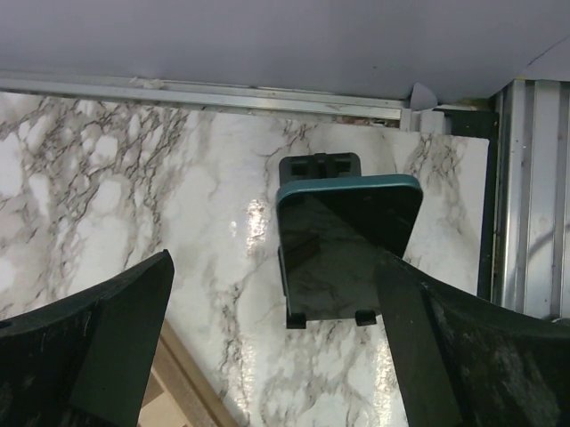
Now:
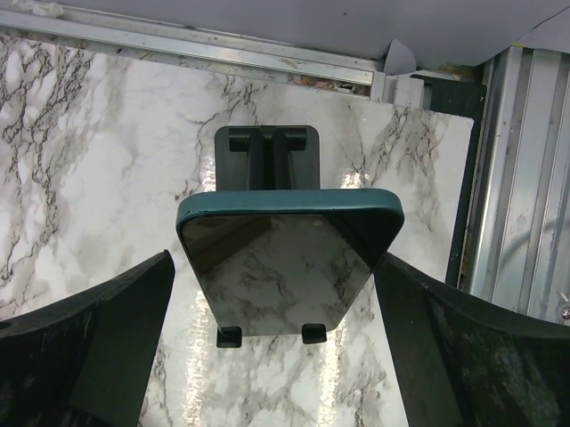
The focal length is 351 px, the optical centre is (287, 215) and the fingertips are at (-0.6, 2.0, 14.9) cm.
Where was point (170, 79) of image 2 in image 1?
[244, 125]
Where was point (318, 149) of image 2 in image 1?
[360, 169]
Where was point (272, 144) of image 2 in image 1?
[324, 166]
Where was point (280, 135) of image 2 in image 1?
[330, 160]
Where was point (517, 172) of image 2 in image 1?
[534, 181]
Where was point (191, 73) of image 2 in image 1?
[259, 119]
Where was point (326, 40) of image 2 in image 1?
[361, 88]
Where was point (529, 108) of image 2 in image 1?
[537, 128]
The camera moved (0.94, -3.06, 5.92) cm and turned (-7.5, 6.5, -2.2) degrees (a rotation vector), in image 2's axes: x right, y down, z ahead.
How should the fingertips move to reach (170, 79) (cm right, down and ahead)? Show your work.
Same point in image 1: (244, 125)
Lens distortion: small
Without the rotation = (244, 125) rotated by (7.5, -6.5, 2.2) degrees = (205, 69)
Shift in x = 205 − 170 = 35 px
Pixels from centre = 205 − 287 = -82 px
Depth = (focal length × move right − pixels from centre × move ahead) ÷ shift = (351 × 0.94 − (-82) × 5.92) ÷ 35 = (329.94 − (-485.44)) ÷ 35 = 815.38 ÷ 35 = 23.3 cm
Right of the camera = (x − centre x) × depth ÷ focal length = (170 − 287) × 23.3 ÷ 351 = -7.8 cm
Down from the camera = (y − centre y) × depth ÷ focal length = (79 − 215) × 23.3 ÷ 351 = -9.0 cm
From the fingertips = (right, down, depth) − fingertips = (-7.8, -9.0, 23.3) − (-0.6, 2.0, 14.9) = (-7.2, -11.0, 8.4) cm
Between the fingers? no
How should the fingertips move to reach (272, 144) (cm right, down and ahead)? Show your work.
Same point in image 1: (324, 166)
Lens distortion: small
Without the rotation = (324, 166) rotated by (7.5, -6.5, 2.2) degrees = (287, 119)
Shift in y = 119 − 144 = -25 px
Pixels from centre = 119 − 215 = -96 px
Depth = (focal length × move down − pixels from centre × move ahead) ÷ shift = (351 × (-3.06) − (-96) × 5.92) ÷ (-25) = (-1074.06 − (-568.32)) ÷ (-25) = -505.74 ÷ (-25) = 20.2 cm
Right of the camera = (x − centre x) × depth ÷ focal length = (272 − 287) × 20.2 ÷ 351 = -0.9 cm
Down from the camera = (y − centre y) × depth ÷ focal length = (144 − 215) × 20.2 ÷ 351 = -4.1 cm
From the fingertips = (right, down, depth) − fingertips = (-0.9, -4.1, 20.2) − (-0.6, 2.0, 14.9) = (-0.3, -6.1, 5.3) cm
Between the fingers? no
